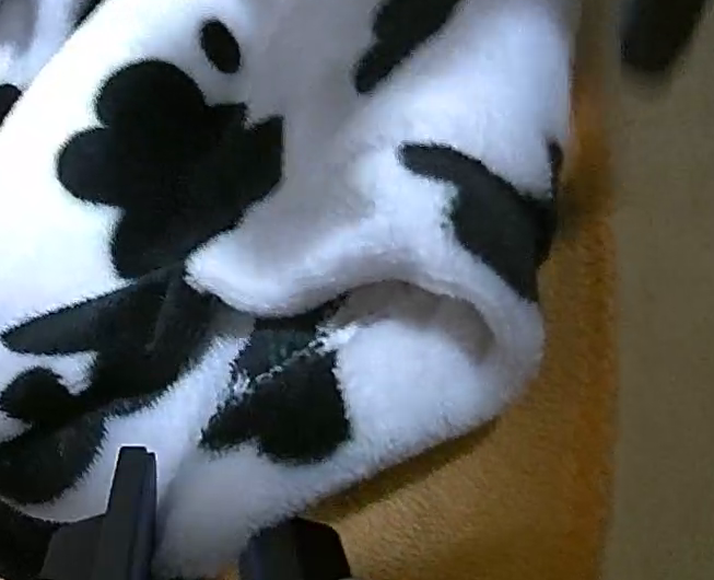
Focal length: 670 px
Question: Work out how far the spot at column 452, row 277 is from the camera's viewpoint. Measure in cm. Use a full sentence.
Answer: The depth of the spot at column 452, row 277 is 9.5 centimetres.

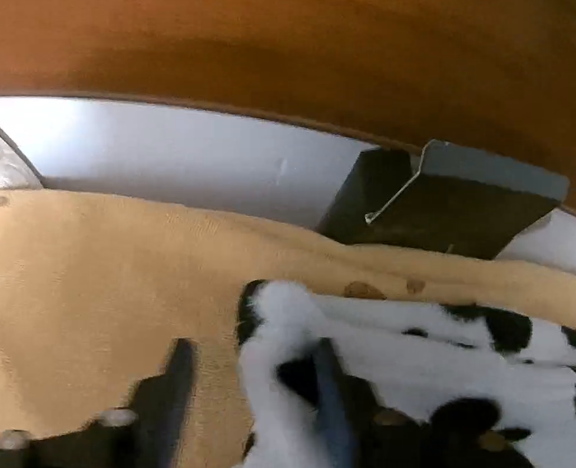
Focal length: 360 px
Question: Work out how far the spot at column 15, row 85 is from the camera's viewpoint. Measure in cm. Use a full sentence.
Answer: The depth of the spot at column 15, row 85 is 10.8 centimetres.

